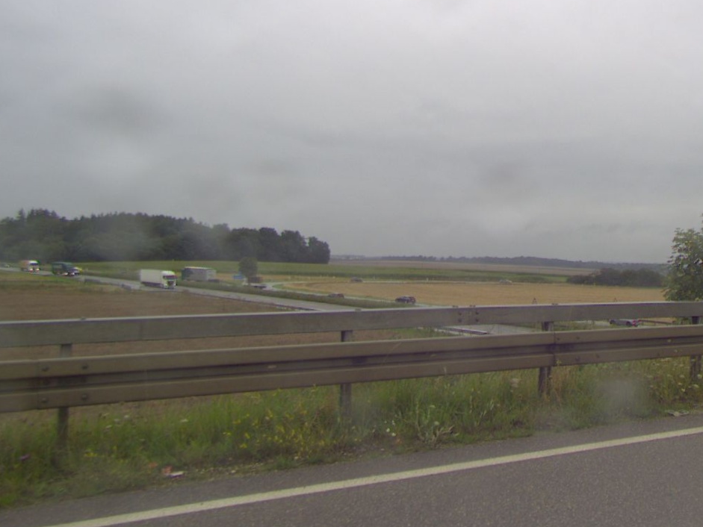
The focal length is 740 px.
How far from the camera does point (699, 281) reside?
14.9 m

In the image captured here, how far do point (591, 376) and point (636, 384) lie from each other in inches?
17.7

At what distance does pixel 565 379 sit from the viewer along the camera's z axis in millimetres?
6925

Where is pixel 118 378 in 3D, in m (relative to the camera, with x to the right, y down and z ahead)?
(-15.68, 7.64, 55.06)

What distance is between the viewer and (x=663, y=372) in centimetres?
725

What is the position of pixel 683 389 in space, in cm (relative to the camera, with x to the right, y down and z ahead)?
(340, 125, 710)

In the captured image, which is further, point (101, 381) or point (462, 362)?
point (101, 381)

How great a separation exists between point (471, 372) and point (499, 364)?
1.83 feet

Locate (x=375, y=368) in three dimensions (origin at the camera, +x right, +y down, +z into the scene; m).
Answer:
(0.21, 0.78, 5.76)

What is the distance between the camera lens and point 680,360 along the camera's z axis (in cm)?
757

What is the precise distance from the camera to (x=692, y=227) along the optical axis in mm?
15239

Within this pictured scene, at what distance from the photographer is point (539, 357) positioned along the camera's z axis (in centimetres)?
641

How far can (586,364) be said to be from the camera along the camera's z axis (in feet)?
24.1

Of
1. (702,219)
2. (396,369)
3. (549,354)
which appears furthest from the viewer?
(702,219)

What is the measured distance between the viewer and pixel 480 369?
6.70 meters

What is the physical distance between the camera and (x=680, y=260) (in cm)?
1520

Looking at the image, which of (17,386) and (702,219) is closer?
(702,219)

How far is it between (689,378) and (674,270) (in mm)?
8271

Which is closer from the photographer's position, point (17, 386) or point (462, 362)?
point (462, 362)

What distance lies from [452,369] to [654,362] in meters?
2.83

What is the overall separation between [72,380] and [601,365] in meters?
52.1

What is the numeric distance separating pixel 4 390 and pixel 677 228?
155 feet

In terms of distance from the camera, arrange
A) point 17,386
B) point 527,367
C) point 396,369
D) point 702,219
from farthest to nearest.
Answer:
point 17,386, point 702,219, point 527,367, point 396,369
